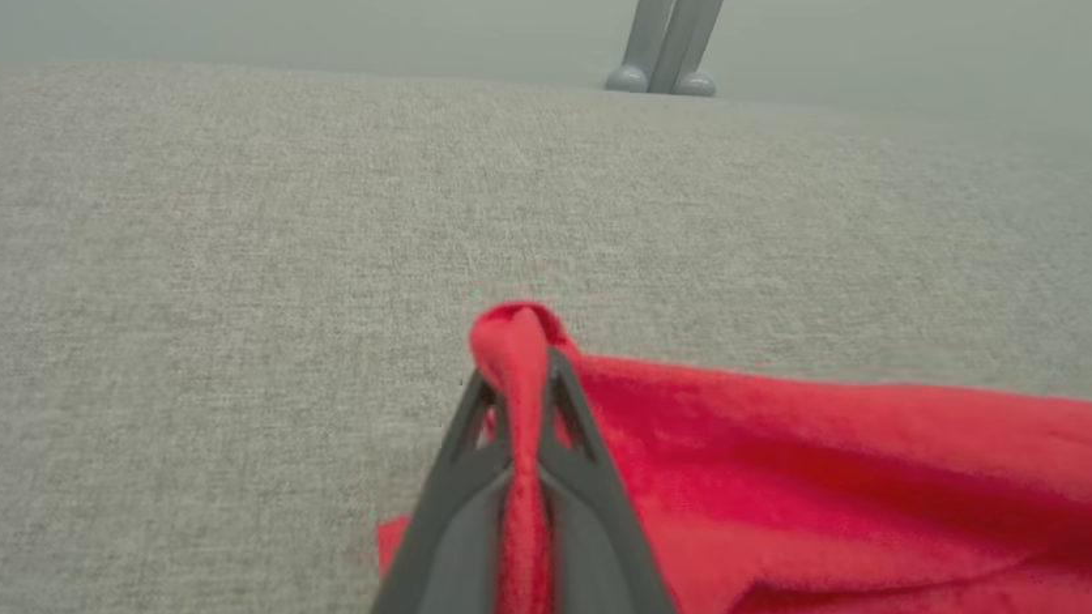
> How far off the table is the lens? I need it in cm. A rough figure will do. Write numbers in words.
Thirteen centimetres
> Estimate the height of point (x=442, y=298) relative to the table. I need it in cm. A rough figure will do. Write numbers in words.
Zero centimetres
